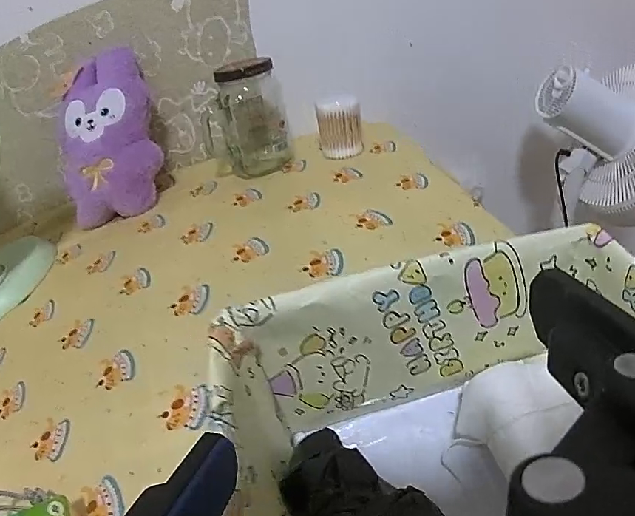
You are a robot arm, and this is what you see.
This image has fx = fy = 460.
**Which of the two, point (146, 432) or point (343, 83), is further from the camera?**
point (343, 83)

**Is point (398, 341) in excess of 13 centimeters from the lens? (yes/no)**
yes

**Measure point (343, 83) to point (146, 432), straight line. Give it in centimeters.**
54.2 centimeters

**What depth does the camera see point (546, 273) at? Give it in centimeters.**
9.3 centimeters

